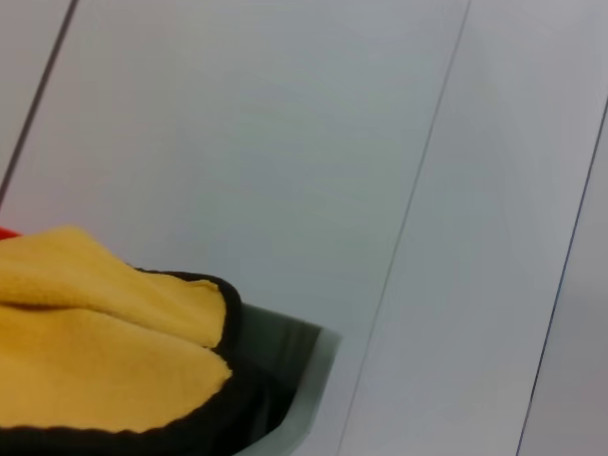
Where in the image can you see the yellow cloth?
(83, 347)

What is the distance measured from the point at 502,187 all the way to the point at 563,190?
154mm

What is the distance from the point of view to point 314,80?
55.1 centimetres

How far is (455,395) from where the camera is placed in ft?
2.40

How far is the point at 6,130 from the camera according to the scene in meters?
0.39

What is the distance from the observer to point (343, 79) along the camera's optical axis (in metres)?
0.57

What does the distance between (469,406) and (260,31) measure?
512 mm

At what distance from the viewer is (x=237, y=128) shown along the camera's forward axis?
501 millimetres

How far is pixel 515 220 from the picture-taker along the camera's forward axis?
798 mm

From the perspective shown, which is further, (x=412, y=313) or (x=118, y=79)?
(x=412, y=313)

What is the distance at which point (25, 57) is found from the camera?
1.296ft

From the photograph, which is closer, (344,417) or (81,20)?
(81,20)

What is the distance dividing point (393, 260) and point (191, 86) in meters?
0.29

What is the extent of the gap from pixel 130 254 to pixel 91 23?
0.532ft

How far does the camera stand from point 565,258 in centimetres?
88.8

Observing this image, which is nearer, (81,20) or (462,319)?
(81,20)

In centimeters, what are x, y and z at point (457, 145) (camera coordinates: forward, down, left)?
(70.4, -9.4, -17.6)

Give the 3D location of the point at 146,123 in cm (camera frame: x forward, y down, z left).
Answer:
(44.8, -7.7, 11.5)
